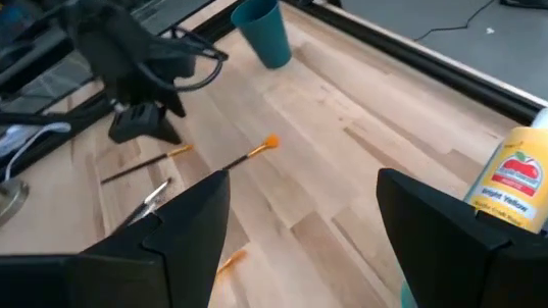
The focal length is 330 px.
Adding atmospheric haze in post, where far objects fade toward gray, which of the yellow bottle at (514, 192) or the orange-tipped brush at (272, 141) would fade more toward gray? The orange-tipped brush.
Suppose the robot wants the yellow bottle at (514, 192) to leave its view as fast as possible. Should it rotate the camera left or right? Left.
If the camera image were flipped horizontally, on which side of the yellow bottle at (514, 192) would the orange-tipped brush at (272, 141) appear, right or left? Right.
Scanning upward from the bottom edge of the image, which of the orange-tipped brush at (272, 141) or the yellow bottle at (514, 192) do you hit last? The orange-tipped brush.
